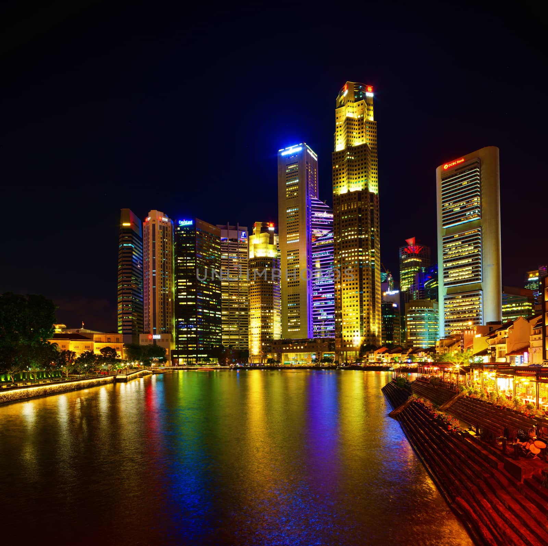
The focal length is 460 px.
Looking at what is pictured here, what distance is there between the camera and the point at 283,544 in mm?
15828

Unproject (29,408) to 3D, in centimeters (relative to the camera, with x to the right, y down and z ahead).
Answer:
(-2794, 1557, 5222)

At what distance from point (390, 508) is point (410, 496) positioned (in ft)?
5.69

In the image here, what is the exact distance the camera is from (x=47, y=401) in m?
59.9

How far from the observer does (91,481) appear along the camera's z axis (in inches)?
916

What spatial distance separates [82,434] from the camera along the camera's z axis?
35.9 m

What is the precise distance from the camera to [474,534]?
15.3 m

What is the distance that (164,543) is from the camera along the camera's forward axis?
16.0m

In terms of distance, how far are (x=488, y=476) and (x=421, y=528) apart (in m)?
3.11

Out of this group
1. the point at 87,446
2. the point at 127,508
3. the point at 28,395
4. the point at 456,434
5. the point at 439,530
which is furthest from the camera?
the point at 28,395

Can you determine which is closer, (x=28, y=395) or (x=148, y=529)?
(x=148, y=529)

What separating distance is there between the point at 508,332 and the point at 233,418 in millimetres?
46324

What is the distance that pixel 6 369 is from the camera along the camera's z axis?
63.8m

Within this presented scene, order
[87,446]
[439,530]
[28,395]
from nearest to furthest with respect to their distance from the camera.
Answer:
[439,530], [87,446], [28,395]

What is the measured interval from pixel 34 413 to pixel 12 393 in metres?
14.1

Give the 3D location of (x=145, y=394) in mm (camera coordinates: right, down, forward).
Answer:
(-20440, 19321, 72688)

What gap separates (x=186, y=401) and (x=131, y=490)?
129 feet

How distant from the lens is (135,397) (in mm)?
66375

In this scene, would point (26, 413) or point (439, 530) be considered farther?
point (26, 413)

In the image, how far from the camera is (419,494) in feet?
66.8

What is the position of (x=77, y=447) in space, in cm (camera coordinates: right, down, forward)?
(-1347, 1198, 3123)

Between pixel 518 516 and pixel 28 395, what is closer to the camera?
pixel 518 516

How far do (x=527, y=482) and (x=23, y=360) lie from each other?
70402mm
